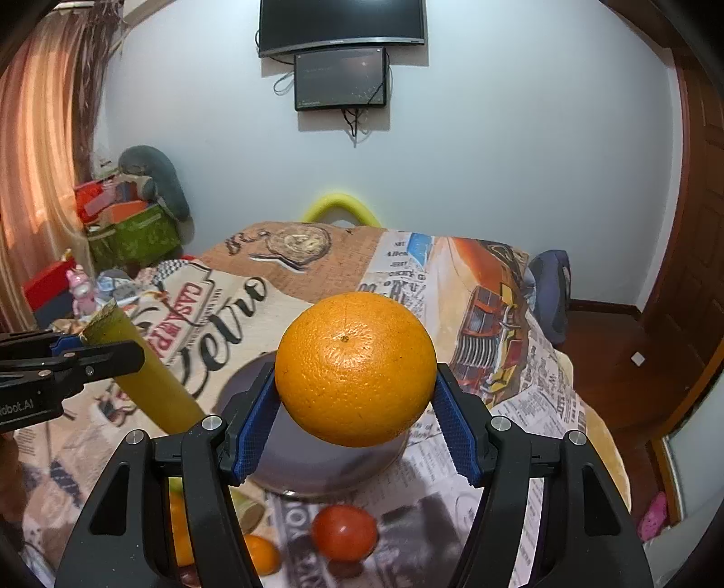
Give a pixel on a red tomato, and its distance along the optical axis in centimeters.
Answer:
(345, 532), 14.2 centimeters

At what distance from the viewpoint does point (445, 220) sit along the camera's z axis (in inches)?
48.65

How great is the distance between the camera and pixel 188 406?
0.520ft

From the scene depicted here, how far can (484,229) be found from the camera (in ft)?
4.000

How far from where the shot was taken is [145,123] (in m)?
1.074

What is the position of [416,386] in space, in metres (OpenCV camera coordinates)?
(0.021, 0.029, 0.090)

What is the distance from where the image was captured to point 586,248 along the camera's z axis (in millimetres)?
1141

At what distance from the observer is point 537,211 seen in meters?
1.111

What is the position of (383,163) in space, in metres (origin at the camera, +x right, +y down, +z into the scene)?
(0.133, -0.605, 1.137)

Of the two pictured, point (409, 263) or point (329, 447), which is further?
point (409, 263)

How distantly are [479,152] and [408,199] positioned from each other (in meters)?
0.408

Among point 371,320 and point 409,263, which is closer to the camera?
point 371,320

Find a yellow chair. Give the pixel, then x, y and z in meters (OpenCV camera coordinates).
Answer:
[345, 204], at (-0.039, -0.437, 1.230)

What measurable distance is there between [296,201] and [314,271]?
0.921 metres

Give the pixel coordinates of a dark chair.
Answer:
[550,290]

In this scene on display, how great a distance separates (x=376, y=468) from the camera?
0.206 meters

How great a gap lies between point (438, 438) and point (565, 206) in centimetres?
141.7

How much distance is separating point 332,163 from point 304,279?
0.897 m

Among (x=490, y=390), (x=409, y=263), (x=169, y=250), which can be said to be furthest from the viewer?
(x=169, y=250)

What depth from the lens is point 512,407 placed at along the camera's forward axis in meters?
0.260
